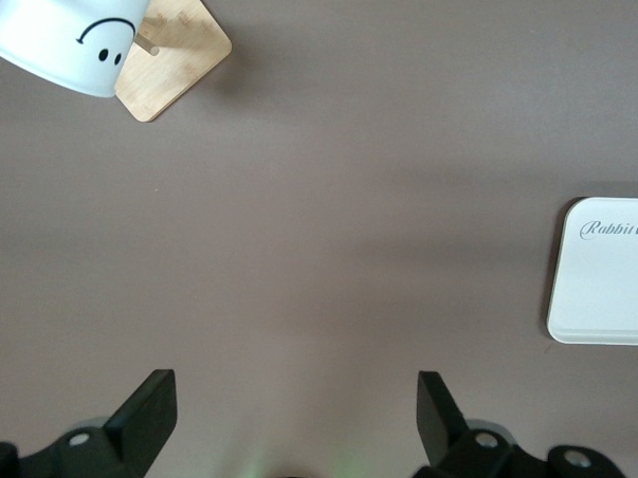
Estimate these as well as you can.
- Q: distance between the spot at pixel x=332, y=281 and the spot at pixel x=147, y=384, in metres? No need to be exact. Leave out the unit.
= 0.47
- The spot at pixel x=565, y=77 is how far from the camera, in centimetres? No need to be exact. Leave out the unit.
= 52
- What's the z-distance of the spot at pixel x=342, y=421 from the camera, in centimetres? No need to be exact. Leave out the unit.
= 66
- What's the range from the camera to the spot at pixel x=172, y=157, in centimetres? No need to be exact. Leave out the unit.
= 56
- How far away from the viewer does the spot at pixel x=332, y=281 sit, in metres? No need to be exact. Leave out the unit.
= 0.60
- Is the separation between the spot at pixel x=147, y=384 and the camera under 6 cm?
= No.
